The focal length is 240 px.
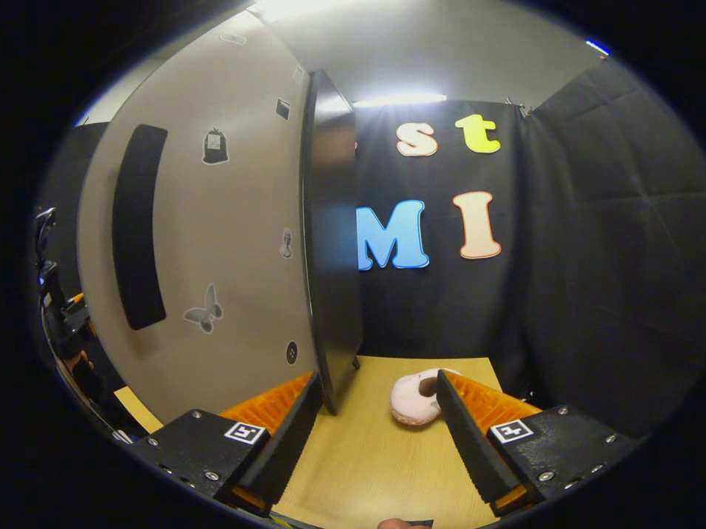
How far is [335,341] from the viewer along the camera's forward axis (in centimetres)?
48.6

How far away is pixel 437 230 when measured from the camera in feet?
2.670

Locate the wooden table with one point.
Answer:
[371,470]

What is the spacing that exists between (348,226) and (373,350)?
56.3 centimetres

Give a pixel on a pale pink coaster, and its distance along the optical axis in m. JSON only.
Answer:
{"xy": [413, 397], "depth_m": 0.419}

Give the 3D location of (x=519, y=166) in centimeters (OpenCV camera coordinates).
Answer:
(68.0, -48.1, 71.8)

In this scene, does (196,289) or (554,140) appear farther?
(554,140)

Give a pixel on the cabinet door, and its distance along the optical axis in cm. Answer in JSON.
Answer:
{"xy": [216, 242], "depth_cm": 20.3}

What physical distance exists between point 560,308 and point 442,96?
4.085 ft

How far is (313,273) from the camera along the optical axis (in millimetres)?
400

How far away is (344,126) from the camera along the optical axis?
0.542 metres

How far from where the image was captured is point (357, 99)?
948mm

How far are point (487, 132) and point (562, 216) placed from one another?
0.555m

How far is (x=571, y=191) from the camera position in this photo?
499 mm

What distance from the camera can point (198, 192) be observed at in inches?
6.76

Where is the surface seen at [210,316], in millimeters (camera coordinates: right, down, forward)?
(-137, 54, 189)

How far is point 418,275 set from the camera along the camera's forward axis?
82.4 centimetres

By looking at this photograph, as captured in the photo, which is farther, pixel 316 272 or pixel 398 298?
pixel 398 298

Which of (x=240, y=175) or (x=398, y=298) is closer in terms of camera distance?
(x=240, y=175)

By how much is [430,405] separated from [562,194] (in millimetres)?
864
